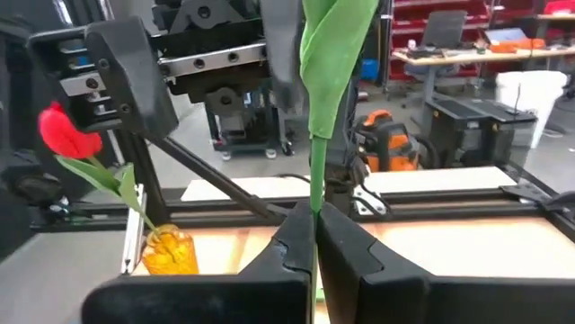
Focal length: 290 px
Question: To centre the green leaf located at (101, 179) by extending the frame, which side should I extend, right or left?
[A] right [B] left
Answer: [B] left

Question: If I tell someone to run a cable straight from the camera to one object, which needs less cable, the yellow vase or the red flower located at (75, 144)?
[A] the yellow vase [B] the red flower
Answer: [B] the red flower

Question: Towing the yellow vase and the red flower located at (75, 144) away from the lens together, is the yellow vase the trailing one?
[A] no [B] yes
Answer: [A] no

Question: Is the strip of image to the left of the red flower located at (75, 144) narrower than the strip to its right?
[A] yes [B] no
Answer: [A] yes

